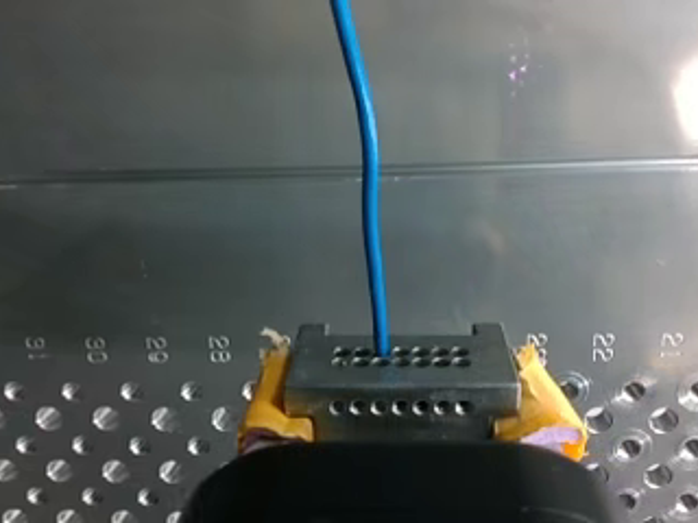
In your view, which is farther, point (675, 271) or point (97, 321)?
point (97, 321)

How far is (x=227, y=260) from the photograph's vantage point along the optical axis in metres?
0.20

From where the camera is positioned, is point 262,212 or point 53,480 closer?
point 262,212

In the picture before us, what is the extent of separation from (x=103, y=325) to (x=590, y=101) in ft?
0.53

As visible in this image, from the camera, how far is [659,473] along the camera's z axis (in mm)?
206

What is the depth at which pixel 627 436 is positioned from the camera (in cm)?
20.3

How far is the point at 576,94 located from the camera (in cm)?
17.8

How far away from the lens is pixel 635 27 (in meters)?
0.17

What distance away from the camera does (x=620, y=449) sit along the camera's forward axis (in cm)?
20.4

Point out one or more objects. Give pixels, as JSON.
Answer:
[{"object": "blue cable", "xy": [369, 197]}]

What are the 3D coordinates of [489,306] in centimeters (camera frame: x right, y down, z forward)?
(4.3, 1.4, 19.7)

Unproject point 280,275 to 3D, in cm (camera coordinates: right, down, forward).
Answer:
(-2.1, 0.4, 20.2)

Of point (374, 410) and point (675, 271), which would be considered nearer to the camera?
point (374, 410)

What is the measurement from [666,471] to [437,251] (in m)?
0.10

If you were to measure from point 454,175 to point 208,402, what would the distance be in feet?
0.35

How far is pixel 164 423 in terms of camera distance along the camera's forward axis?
221mm

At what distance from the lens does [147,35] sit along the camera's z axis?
188 millimetres

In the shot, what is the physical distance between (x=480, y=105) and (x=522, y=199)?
29 millimetres
